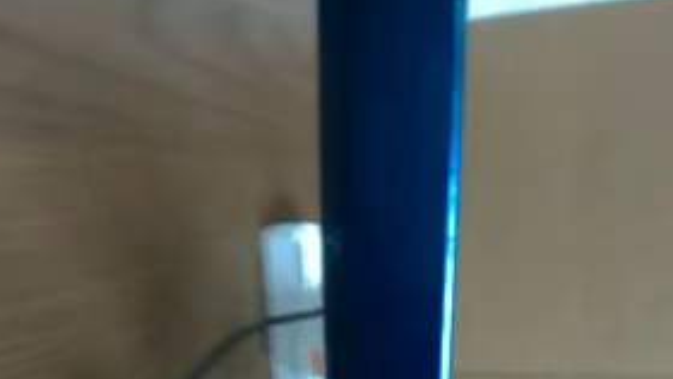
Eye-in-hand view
[request] Distance between the spot at [611, 8] and the spot at [104, 193] please
A: 25.6 inches
B: 54.4 inches
C: 37.3 inches
[reply] A
[request] The spot at [654, 195] — depth?
A: 19.0 inches
B: 6.4 inches
C: 11.1 inches
D: 32.8 inches
[reply] D
[request] How far is the spot at [284, 289] away from the spot at [222, 152]?
A: 3.9 inches
B: 7.0 inches
[reply] A
[request] Looking at this photo, what's the depth of the spot at [104, 193]?
A: 10.4 inches
B: 14.8 inches
[reply] B
